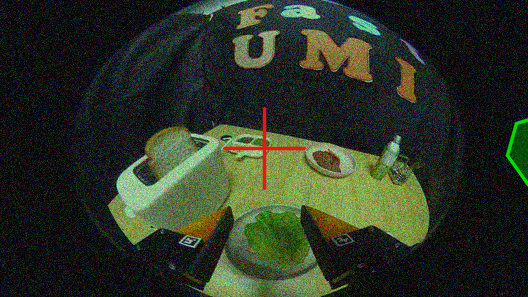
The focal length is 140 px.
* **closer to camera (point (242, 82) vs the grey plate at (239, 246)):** the grey plate at (239, 246)
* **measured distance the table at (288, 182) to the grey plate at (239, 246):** 252 mm
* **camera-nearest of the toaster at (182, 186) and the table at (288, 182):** the toaster
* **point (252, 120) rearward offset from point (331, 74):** 405 mm
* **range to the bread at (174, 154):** 173 mm
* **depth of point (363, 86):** 445 mm
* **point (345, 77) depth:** 469 mm
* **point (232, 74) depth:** 756 mm
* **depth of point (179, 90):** 652 mm
